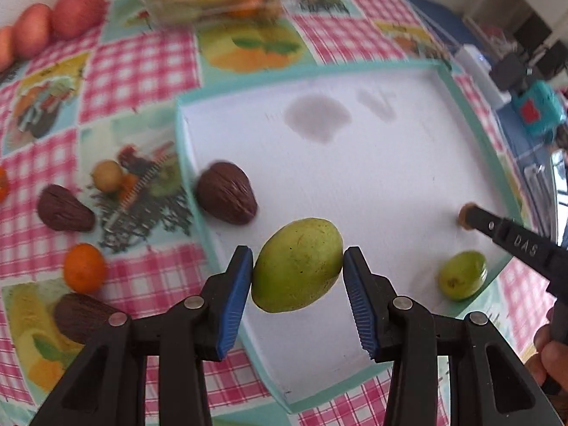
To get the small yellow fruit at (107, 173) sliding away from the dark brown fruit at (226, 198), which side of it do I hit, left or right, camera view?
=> Right
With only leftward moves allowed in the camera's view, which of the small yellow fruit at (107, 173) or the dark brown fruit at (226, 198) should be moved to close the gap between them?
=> The dark brown fruit
